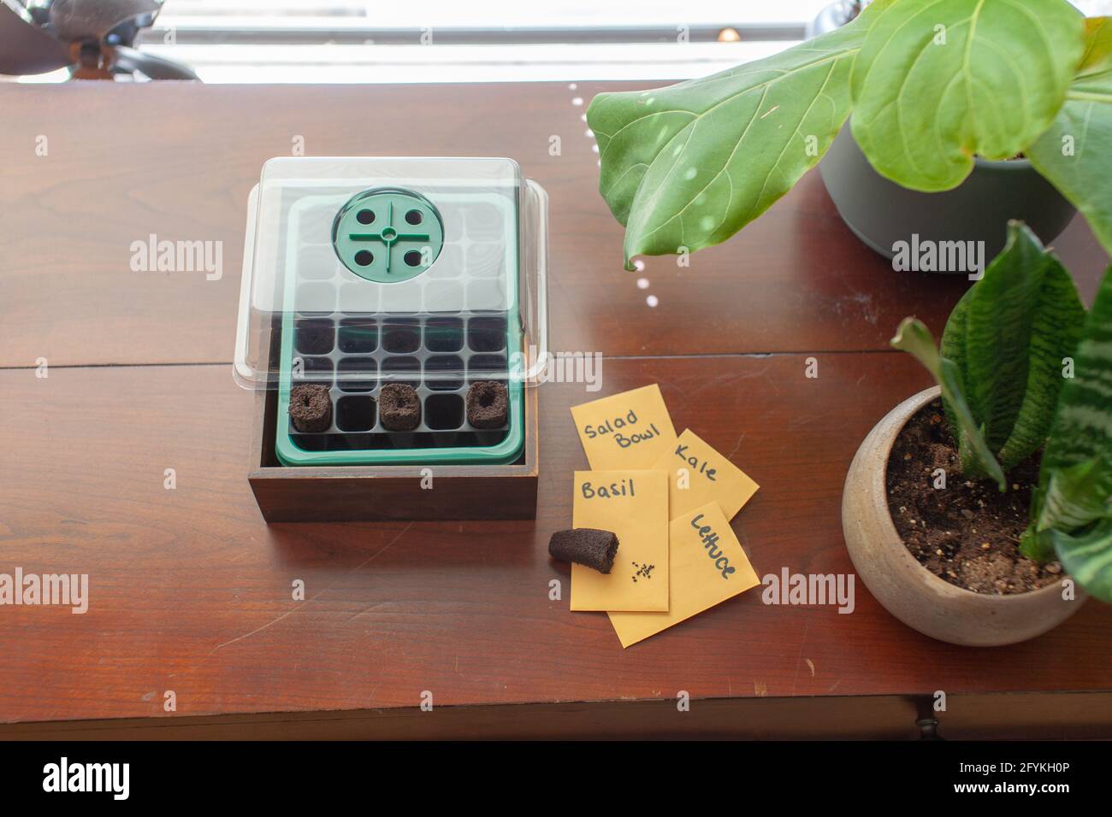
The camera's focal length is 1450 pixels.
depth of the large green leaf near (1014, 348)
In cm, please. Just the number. 71.4
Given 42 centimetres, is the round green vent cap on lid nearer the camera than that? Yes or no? no
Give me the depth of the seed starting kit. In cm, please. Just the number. 83.5
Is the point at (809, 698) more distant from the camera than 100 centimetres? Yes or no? no
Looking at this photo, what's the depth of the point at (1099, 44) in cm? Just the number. 72.2
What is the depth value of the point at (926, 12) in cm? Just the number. 67.3
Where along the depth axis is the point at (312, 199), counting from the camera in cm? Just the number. 86.3
